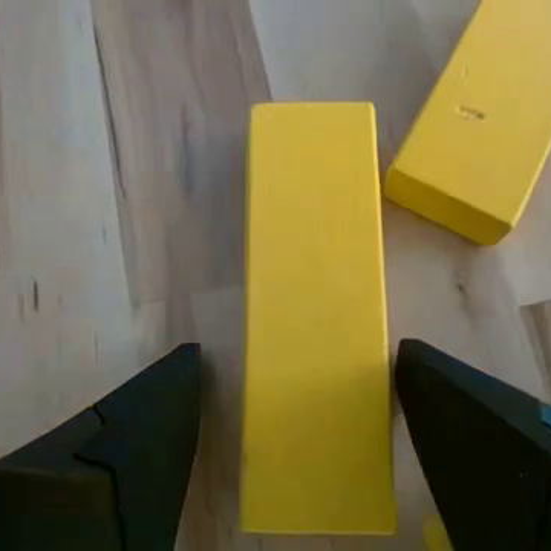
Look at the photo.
required end effector move to reach the yellow bar at pixel <316, 306>: Right by 0.1 centimetres / up by 1.5 centimetres / back by 0.4 centimetres.
